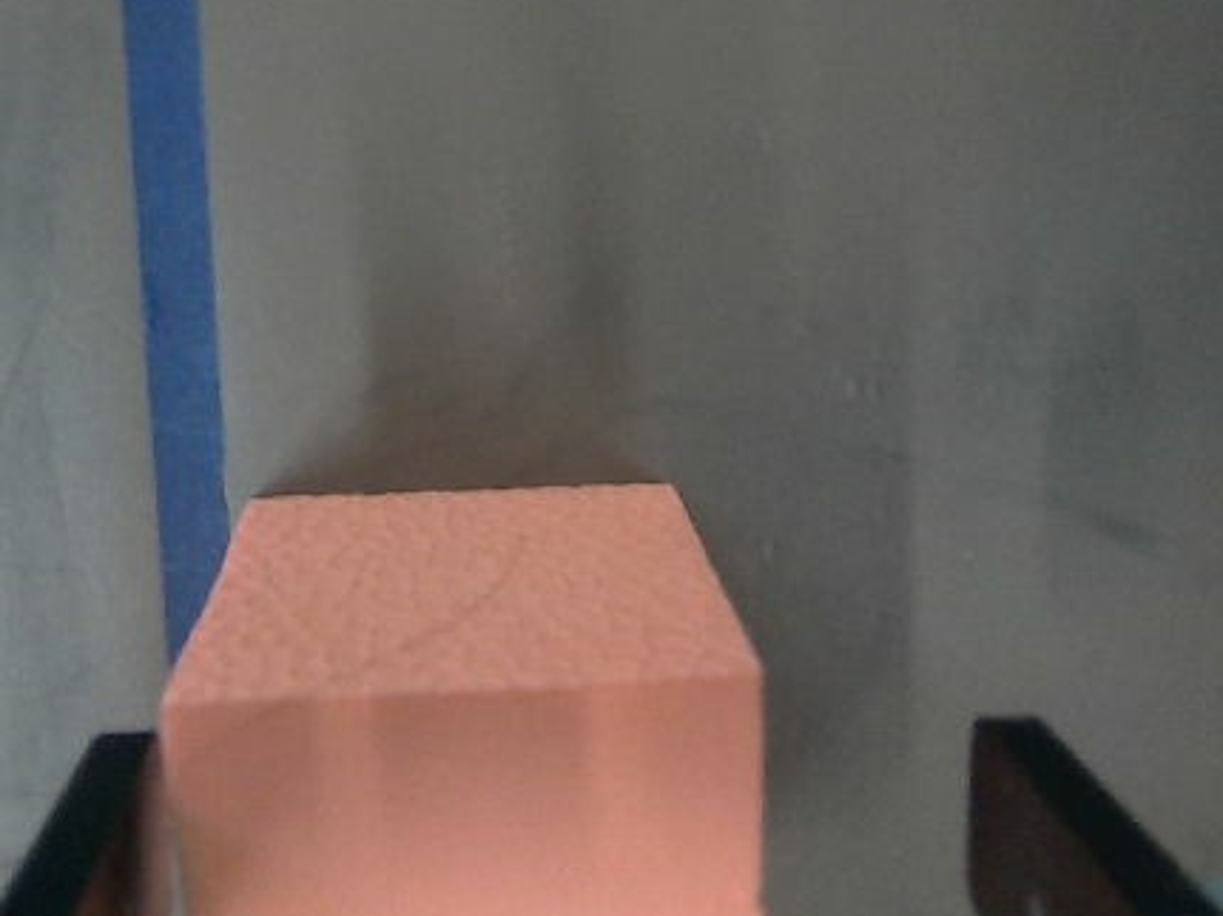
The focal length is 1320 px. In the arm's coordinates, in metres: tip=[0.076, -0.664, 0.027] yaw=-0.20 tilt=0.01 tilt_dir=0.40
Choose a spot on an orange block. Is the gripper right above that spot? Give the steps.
Orange block: pixel (465, 715)
Where the gripper would land: (559, 755)
Gap right in the picture ≈ -0.010 m
Gap up in the picture ≈ 0.020 m
Picture right, in the arm's axes = (cos(yaw), sin(yaw)) = (cos(-0.20), sin(-0.20)) = (0.980, -0.199)
Picture up, in the arm's axes = (-sin(yaw), cos(yaw)) = (0.199, 0.980)
Move = gap right × picture right + gap up × picture up = -0.010 × (0.980, -0.199) + 0.020 × (0.199, 0.980) = (-0.006, 0.022) m
New position = tip + move = (0.076, -0.664) + (-0.006, 0.022) = (0.070, -0.642) m
Length of the move = √((-0.006)² + 0.022²) = 0.023 m
Lined up (within 0.02 m)? 0.023 ≥ 0.02, so no
